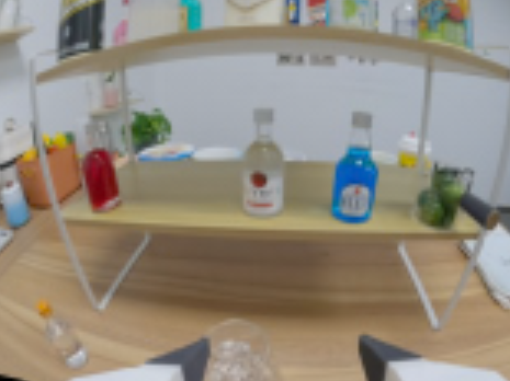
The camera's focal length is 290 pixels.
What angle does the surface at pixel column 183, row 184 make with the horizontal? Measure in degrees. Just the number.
1
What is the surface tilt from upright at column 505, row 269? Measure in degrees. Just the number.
88
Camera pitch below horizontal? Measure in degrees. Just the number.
23
